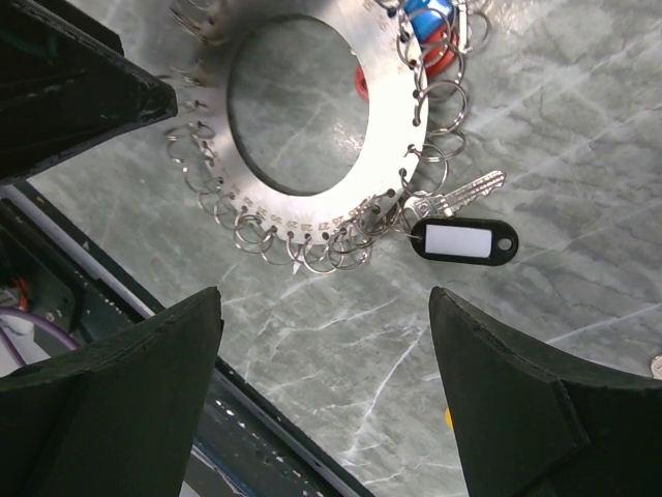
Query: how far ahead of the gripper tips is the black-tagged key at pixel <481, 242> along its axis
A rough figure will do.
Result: I'd say 0.04 m.
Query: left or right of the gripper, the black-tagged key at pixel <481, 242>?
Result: I'd say right.
